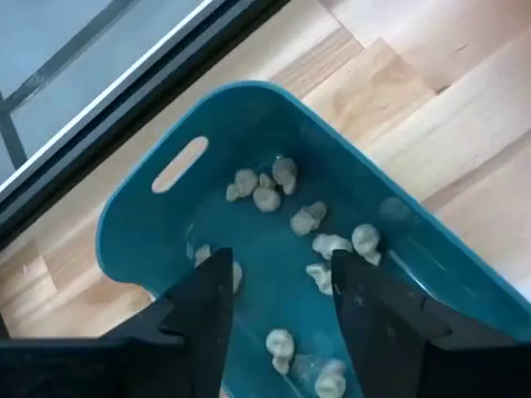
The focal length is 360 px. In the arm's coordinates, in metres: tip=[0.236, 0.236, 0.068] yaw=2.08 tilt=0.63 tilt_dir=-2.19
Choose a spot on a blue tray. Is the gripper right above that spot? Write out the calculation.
Blue tray: pixel (276, 271)
Going straight down, the gripper lands at: (314, 270)
Gap right in the image ≈ -0.019 m
Gap up in the image ≈ 0.000 m
Image right, in the arm's axes = (cos(yaw), sin(yaw)) = (cos(2.08), sin(2.08)) = (-0.487, 0.873)
Image up, in the arm's axes = (-sin(yaw), cos(yaw)) = (-0.873, -0.487)
Move = gap right × image right + gap up × image up = -0.019 × (-0.487, 0.873) + 0.000 × (-0.873, -0.487) = (0.009, -0.017) m
Goal = tip + move = (0.236, 0.236) + (0.009, -0.017) = (0.245, 0.219) m
Distance to move = √(0.009² + (-0.017)²) = 0.019 m
Lined up (within 0.02 m)? 0.019 < 0.02, so yes
